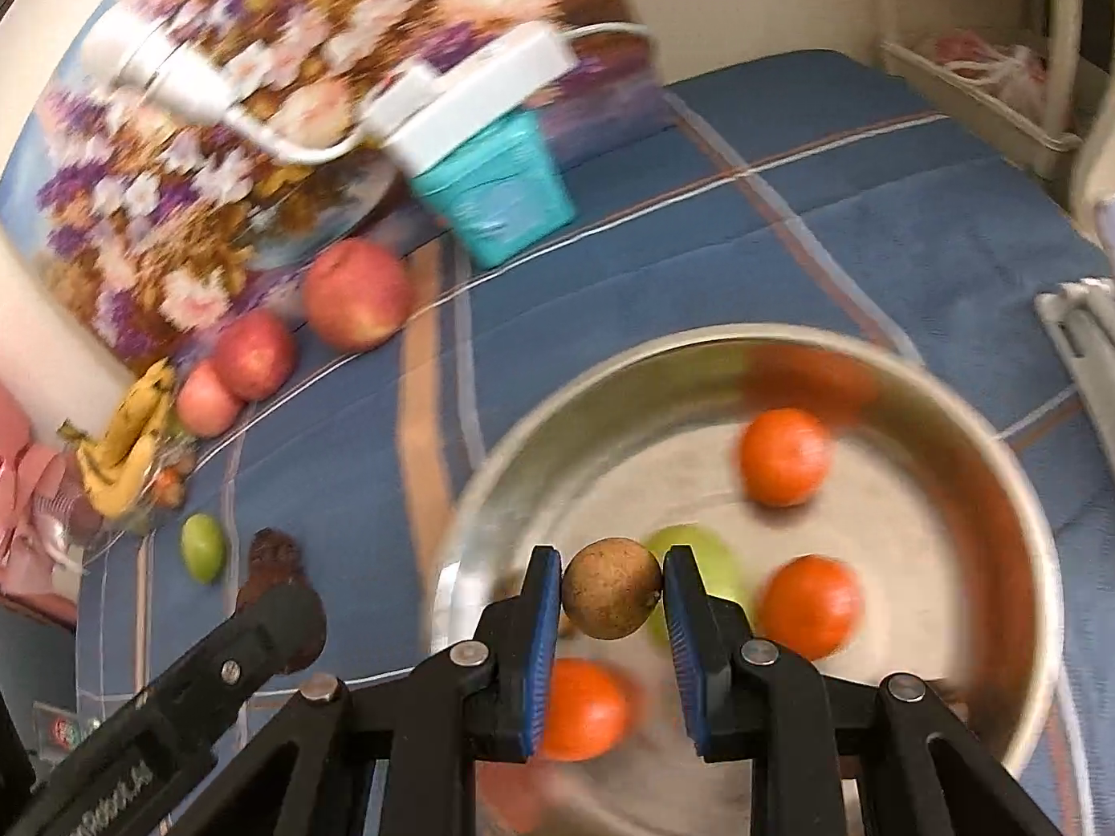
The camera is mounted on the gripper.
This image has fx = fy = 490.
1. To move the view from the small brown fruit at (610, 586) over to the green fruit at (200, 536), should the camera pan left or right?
Left.
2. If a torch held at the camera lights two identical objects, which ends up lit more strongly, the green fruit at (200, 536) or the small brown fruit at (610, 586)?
The small brown fruit.
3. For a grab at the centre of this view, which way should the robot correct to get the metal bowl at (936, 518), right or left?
Right.
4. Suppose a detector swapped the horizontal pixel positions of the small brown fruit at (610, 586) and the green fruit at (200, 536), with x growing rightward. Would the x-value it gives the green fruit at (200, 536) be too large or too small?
Too large.
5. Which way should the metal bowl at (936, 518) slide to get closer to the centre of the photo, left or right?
Left.
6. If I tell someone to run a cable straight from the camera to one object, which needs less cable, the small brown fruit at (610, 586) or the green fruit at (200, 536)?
The small brown fruit.
